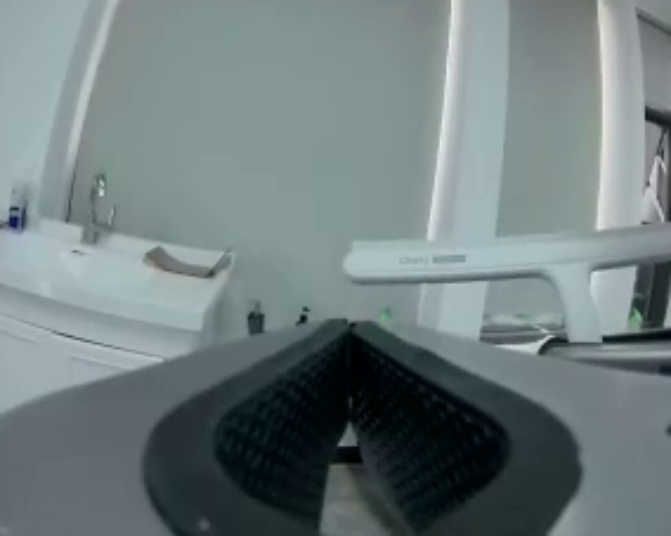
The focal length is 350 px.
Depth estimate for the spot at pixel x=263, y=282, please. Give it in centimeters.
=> 149.5 cm
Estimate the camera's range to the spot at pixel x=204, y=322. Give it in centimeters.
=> 81.5 cm
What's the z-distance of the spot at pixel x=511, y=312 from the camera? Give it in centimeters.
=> 167.9 cm
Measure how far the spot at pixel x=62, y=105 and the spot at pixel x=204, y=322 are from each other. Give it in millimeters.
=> 1066 mm
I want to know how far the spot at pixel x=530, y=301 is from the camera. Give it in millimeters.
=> 1689 mm
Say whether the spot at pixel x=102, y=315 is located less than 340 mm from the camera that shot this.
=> no
